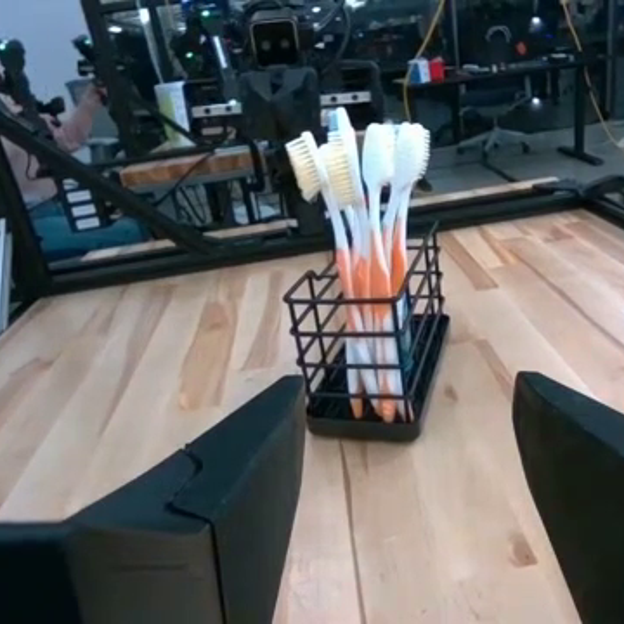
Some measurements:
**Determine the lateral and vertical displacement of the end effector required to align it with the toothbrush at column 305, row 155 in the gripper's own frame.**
4.3cm to the left, 2.5cm up

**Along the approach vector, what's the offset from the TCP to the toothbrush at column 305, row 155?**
~21.1cm

